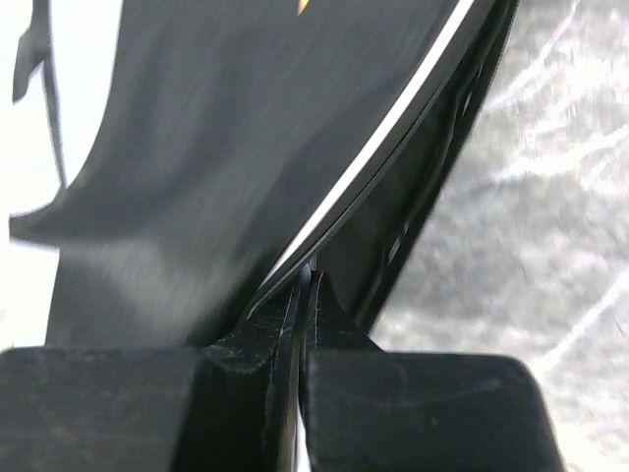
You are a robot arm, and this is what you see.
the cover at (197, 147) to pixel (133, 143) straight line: 37 millimeters
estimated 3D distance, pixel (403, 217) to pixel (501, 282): 60 millimeters
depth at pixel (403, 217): 198 millimeters
